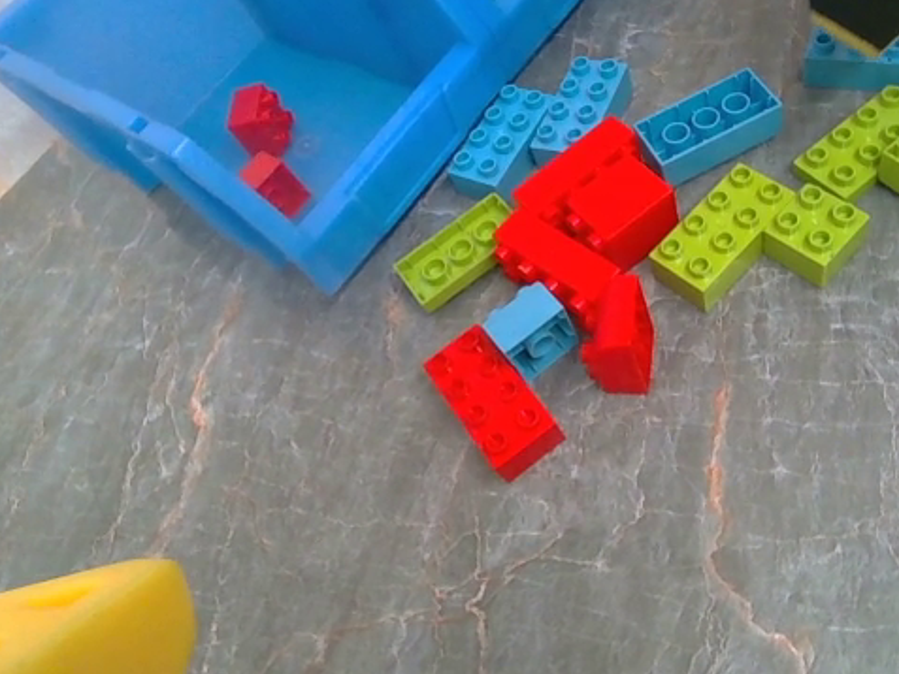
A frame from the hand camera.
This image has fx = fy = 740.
Prompt: In a straight line, is the small red lego at <504, 415> more than 17 cm from where the gripper's fingertips are? (Y/N)
Response: Y.

Prompt: From the camera's view, to reach the light blue brick at <700, 132>, which way must the small red lego at <504, 415> travel horizontally?
Response: right

Prompt: Tell me if the light blue brick at <700, 132> is up or down from the small red lego at <504, 415> in this photo.
Response: up

